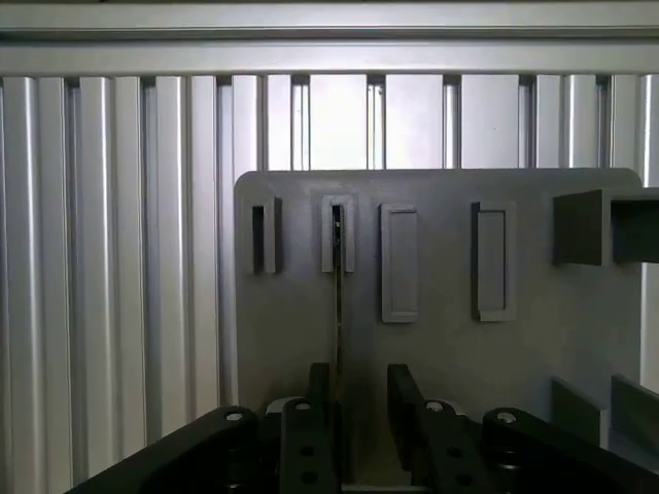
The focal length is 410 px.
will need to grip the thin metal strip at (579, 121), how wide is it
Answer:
Looks like 1.8 centimetres.
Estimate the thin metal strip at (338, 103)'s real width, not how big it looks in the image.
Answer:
My estimate is 2.9 centimetres.
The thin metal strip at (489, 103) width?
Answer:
I'd put it at 2.9 centimetres.
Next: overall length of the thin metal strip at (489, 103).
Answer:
My estimate is 4.8 centimetres.
